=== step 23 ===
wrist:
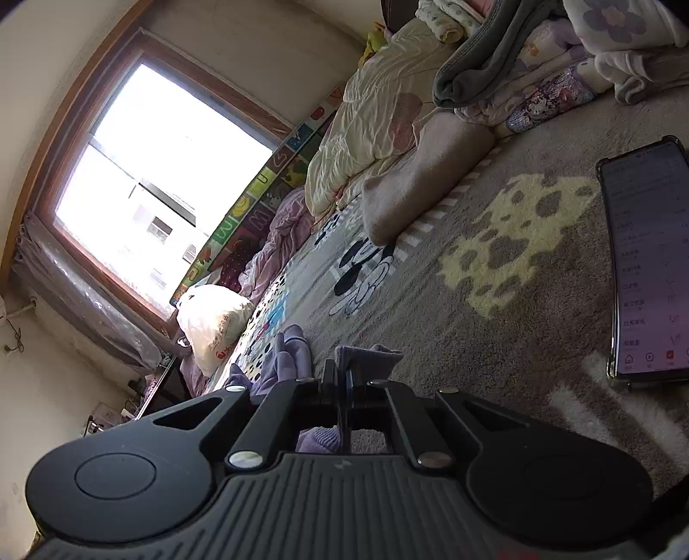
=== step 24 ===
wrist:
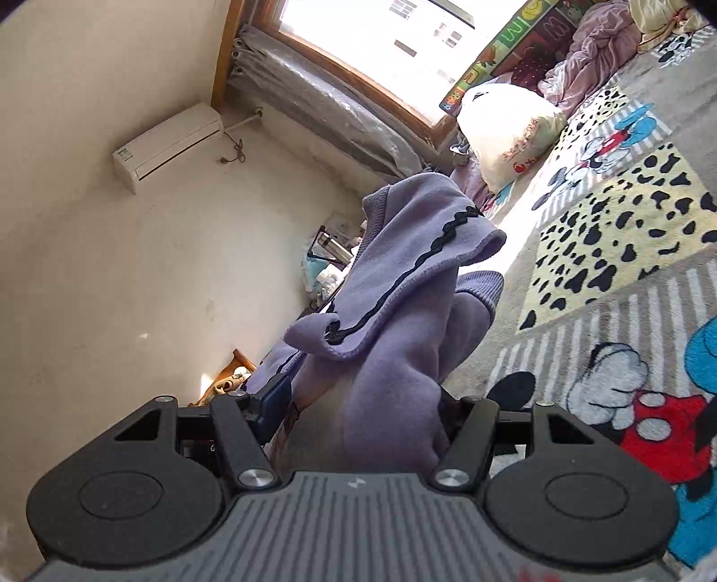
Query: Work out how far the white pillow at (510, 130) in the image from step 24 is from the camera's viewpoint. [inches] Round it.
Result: 34
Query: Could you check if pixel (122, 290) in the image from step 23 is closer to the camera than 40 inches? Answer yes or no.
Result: No
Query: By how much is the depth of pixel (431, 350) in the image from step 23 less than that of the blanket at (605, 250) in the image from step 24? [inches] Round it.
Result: 3
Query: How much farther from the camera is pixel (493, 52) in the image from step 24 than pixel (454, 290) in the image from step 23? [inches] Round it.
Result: 34
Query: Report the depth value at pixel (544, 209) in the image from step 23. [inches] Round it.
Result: 8
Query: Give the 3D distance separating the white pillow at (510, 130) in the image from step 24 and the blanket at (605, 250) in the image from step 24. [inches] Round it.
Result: 30
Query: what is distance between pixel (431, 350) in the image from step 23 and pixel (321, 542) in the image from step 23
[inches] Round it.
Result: 8
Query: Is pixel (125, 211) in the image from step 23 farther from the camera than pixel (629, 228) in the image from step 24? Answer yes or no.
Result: Yes
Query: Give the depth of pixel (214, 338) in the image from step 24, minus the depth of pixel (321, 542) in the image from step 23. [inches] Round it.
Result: 64
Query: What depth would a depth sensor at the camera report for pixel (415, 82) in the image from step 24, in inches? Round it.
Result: 61
